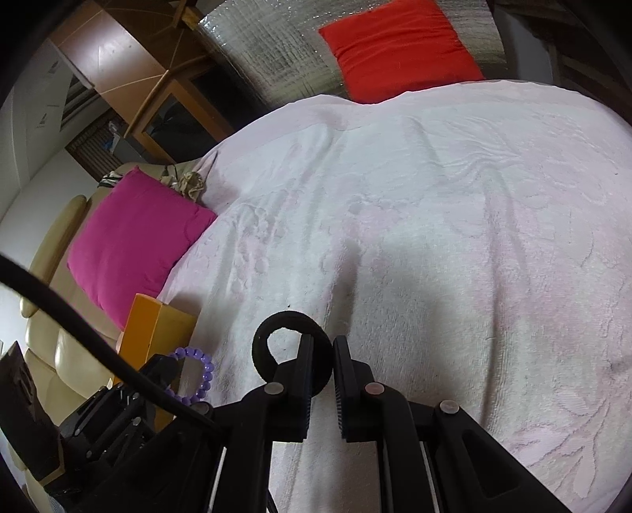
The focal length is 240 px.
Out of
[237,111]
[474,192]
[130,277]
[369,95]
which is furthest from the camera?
[237,111]

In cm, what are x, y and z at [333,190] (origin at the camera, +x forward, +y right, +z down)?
(30.5, 1.7, -11.6)

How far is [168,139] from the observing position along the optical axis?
2.518ft

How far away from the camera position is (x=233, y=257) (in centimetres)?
33.9

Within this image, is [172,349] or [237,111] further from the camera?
[237,111]

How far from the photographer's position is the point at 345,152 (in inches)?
13.98

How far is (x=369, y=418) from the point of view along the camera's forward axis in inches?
2.62

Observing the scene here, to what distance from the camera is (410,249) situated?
195 millimetres

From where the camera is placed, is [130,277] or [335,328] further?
[130,277]

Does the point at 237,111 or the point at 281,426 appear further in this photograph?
the point at 237,111

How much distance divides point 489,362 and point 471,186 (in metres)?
0.161

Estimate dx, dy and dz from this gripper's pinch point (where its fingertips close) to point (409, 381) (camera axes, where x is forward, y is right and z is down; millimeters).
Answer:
(15, 59, 32)

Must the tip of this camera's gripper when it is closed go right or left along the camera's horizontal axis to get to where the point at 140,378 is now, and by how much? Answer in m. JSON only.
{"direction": "left", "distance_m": 0.043}

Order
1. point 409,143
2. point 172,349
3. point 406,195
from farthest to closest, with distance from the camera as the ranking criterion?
point 409,143 > point 172,349 > point 406,195

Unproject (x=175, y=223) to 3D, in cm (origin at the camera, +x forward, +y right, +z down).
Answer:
(48.6, -33.9, -12.9)

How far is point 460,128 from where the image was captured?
246 millimetres

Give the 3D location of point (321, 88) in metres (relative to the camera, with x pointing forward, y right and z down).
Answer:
(0.723, 0.003, -0.731)

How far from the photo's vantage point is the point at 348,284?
0.698ft

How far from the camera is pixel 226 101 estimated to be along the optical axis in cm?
71.9

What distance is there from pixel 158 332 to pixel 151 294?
296 mm

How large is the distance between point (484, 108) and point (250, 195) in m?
0.489

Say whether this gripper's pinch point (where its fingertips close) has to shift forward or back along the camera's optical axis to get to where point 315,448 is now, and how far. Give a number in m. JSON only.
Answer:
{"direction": "forward", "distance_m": 0.021}

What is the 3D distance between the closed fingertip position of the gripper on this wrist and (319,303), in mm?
94

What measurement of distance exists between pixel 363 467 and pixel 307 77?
1.060 m

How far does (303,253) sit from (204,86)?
0.886 metres

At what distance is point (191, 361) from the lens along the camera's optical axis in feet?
0.872

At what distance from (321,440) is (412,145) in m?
0.345
